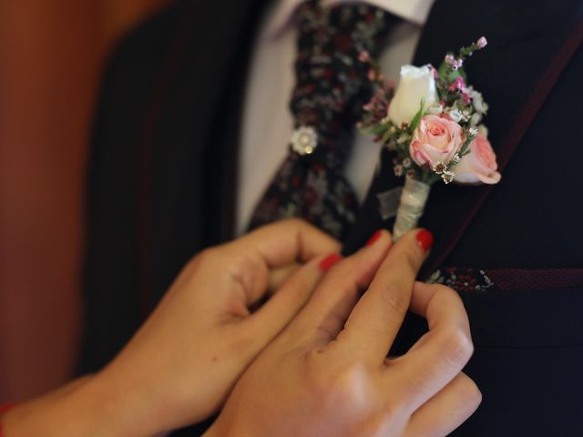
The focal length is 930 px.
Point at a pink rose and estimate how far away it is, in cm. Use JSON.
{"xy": [435, 140], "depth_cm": 42.0}
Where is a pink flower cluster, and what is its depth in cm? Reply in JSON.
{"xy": [448, 147], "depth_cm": 41.8}
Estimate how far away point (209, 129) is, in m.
0.605
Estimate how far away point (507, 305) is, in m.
0.424
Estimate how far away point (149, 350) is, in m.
0.487
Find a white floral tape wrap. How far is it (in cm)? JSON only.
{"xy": [410, 207], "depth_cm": 45.8}
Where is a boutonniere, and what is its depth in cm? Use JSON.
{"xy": [430, 130], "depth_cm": 42.2}
